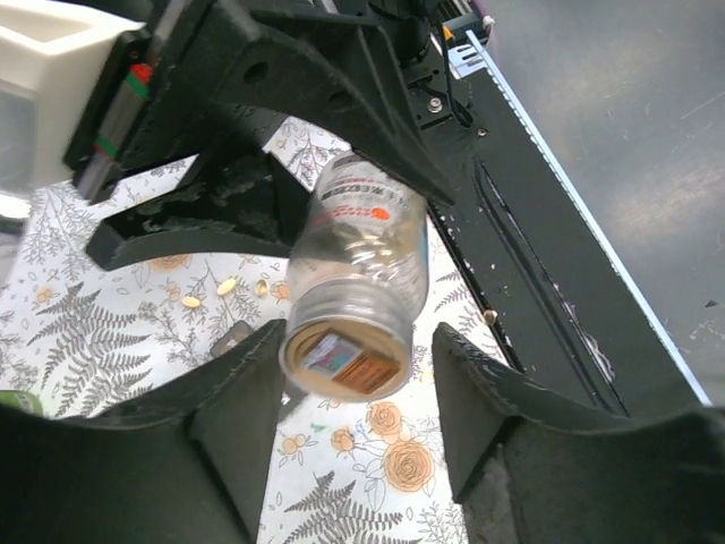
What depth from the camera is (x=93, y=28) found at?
0.338 ft

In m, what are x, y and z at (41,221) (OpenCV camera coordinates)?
(-0.315, -0.053, 0.426)

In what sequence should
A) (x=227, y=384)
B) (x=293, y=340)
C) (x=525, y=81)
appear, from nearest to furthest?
(x=227, y=384)
(x=293, y=340)
(x=525, y=81)

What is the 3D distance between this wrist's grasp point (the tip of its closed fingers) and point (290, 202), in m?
0.085

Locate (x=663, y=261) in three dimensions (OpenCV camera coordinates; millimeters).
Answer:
(271, -13, 396)

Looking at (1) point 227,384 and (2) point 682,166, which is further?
(2) point 682,166

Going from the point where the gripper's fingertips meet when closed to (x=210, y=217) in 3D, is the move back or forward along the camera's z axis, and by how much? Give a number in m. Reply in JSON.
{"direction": "forward", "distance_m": 0.020}

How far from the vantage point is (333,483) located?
0.358 m

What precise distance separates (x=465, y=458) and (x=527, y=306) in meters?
0.311

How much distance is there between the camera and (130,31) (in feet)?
0.354

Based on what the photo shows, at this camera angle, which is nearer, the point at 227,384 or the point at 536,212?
the point at 227,384

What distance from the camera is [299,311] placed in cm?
13.0

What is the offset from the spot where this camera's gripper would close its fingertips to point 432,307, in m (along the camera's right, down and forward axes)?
(0.062, 0.009, 0.245)

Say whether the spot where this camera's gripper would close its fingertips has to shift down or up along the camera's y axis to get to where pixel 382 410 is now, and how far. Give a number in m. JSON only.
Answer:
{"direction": "down", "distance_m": 0.094}

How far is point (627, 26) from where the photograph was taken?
0.463 metres

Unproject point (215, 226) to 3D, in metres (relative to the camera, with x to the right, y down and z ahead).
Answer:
(-0.057, -0.019, 0.168)

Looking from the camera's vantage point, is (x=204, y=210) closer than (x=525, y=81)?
Yes

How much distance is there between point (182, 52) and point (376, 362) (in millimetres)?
94

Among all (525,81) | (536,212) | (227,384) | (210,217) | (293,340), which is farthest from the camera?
(525,81)

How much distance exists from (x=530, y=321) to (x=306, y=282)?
0.297m

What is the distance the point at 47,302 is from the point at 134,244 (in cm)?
34.1

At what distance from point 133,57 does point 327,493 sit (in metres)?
0.339

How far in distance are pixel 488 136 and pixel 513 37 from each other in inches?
4.95

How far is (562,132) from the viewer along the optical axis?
0.433 meters

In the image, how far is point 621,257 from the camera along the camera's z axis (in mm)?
399

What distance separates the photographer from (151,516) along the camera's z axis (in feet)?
0.203

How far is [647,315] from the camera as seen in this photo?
38.4 cm
